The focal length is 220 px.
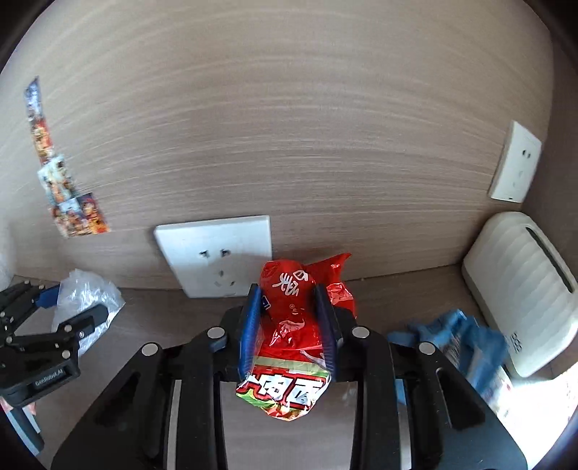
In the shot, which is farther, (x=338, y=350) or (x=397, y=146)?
(x=397, y=146)

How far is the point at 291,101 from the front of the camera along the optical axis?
100 millimetres

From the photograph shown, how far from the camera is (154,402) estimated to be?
0.139ft

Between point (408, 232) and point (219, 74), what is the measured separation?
7.00 inches

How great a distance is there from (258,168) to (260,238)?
4.9cm

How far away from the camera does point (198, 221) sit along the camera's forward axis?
0.146 metres

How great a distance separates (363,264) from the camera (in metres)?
0.191

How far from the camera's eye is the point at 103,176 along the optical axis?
111mm

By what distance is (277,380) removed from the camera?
4.51 inches

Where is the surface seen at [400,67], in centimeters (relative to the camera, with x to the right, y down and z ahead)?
(6.3, -9.5, 8.5)

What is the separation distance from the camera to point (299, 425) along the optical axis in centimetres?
11.2

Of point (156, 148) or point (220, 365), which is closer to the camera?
point (220, 365)

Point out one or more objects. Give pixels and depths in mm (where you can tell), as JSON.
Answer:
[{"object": "ribbed white box", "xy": [520, 293]}, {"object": "blue packet", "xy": [459, 340], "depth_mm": 90}, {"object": "desk", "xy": [145, 318], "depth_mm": 173}, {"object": "red wrapper", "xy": [289, 325], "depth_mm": 122}, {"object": "wood wall", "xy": [289, 127], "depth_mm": 110}, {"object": "socket", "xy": [217, 253], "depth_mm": 156}]

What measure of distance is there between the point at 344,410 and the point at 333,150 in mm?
175

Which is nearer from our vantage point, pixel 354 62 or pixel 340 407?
pixel 354 62

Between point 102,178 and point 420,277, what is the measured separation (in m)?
0.301

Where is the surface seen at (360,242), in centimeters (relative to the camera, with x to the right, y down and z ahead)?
(5.8, 0.4, 17.2)

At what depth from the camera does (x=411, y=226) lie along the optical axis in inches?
6.48
